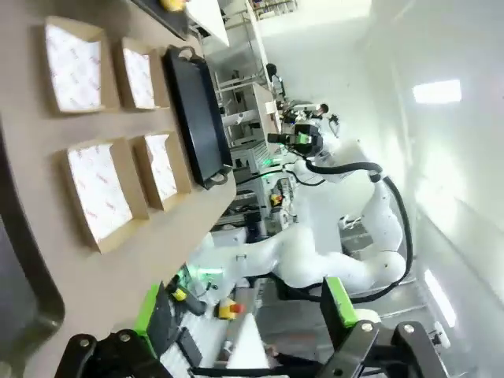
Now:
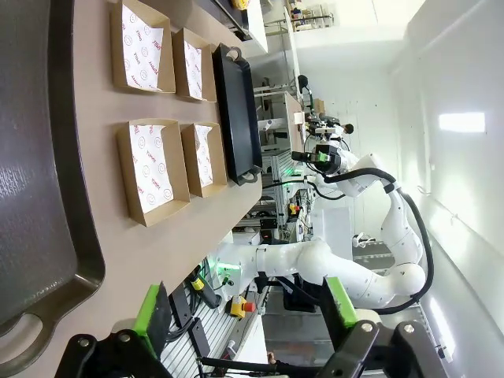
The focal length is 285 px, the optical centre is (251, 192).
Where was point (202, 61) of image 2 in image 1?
[151, 66]
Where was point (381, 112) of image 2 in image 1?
[354, 91]
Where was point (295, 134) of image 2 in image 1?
[269, 124]
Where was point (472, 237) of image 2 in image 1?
[461, 208]
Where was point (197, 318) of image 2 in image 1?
[184, 328]
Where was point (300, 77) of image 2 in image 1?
[268, 66]
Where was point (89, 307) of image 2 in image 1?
[57, 344]
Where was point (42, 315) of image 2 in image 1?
[10, 359]
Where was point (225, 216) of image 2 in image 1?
[196, 223]
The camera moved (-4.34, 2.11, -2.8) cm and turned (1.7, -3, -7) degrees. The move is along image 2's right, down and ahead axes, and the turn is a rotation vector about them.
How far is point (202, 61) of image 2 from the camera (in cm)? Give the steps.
In image 1: (151, 66)
Lens distortion: too large to triangulate
Depth ~ 62.5 cm
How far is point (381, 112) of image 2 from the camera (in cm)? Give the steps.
In image 1: (354, 91)
Lens distortion: too large to triangulate
Depth ~ 415.3 cm
